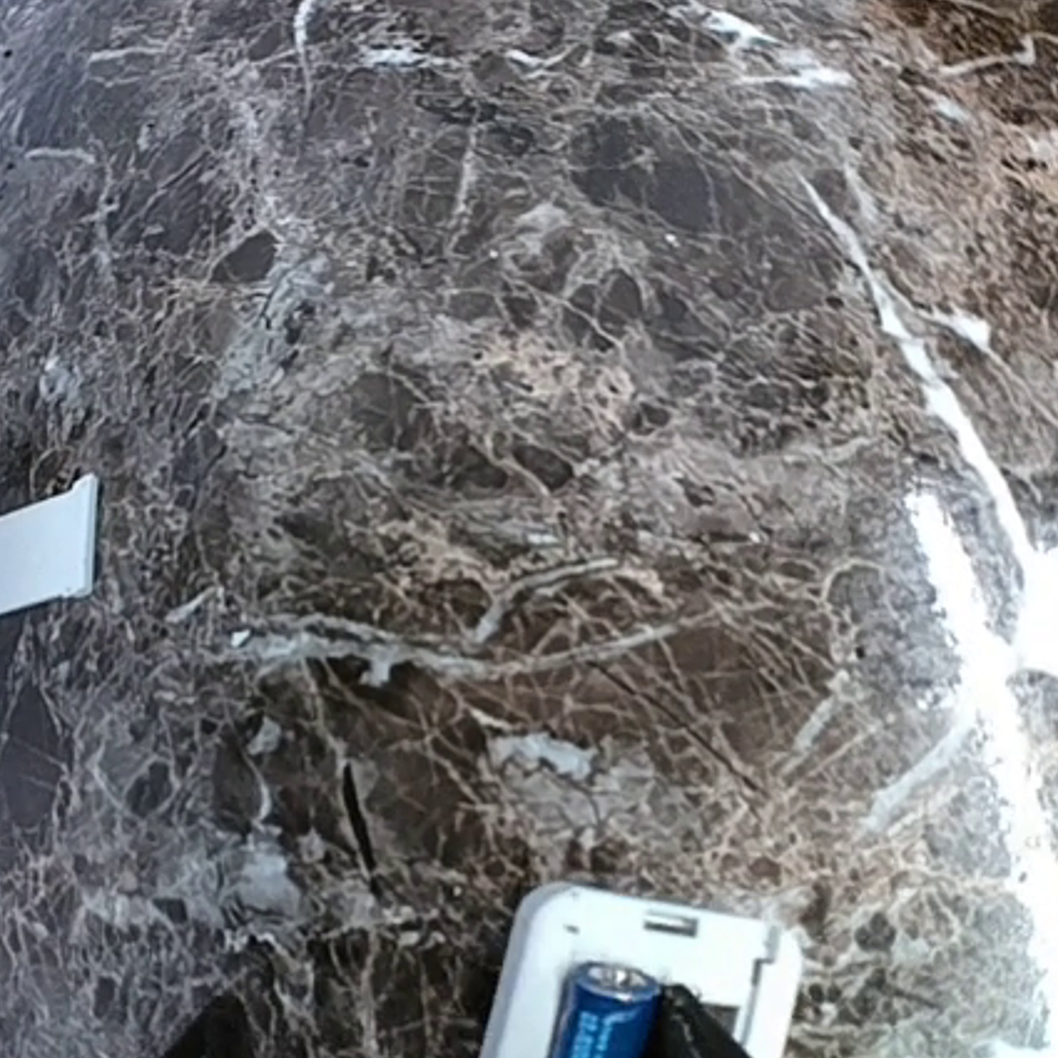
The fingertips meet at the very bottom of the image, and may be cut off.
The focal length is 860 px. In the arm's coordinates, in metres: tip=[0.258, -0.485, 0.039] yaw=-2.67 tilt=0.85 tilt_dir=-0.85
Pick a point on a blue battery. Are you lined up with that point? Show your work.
Blue battery: pixel (611, 1001)
Going straight down, the gripper lands at: (497, 1012)
Offset right in the image: about 0.019 m
Offset up in the image: about 0.004 m
Image right, in the arm's axes = (cos(yaw), sin(yaw)) = (cos(-2.67), sin(-2.67)) = (-0.891, -0.454)
Image up, in the arm's axes = (-sin(yaw), cos(yaw)) = (0.454, -0.891)
Move = offset right * image right + offset up * image up = 0.019 * (-0.891, -0.454) + 0.004 * (0.454, -0.891) = (-0.015, -0.012) m
Target = tip + move = (0.258, -0.485) + (-0.015, -0.012) = (0.243, -0.497) m
Distance to move = sqrt((-0.015)^2 + (-0.012)^2) = 0.019 m
Lined up (within 0.02 m)? 0.019 < 0.02, so yes
